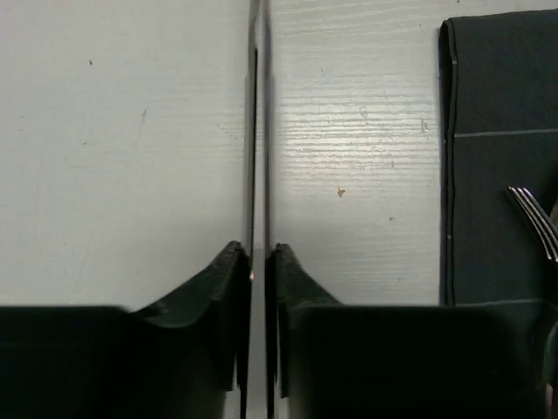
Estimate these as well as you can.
> Range to the spot at pixel 122,153? A rough figure will do. Tell me briefly.
It's roughly 8 inches from the lens.
> what is distance between the spot at pixel 122,153 and the spot at pixel 327,136
A rough figure will do. Tell me briefly.
The distance is about 5 inches.
> Tell me how far it is between the dark placemat at 497,175 and the spot at pixel 79,48. A rough figure will do. Tell me briefly.
They're about 9 inches apart.
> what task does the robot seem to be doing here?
possibly table setting or handling cutlery
> Tell me the distance from the camera to the spot at pixel 262,79. A rough figure will do. Tell me briefly.
It's about 7 inches away.
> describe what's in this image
A dark gripper points over a pale, lightly marked wood-grain surface, with a folded dark cloth or mat and a metal fork at the right edge.
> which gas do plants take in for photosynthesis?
carbon dioxide
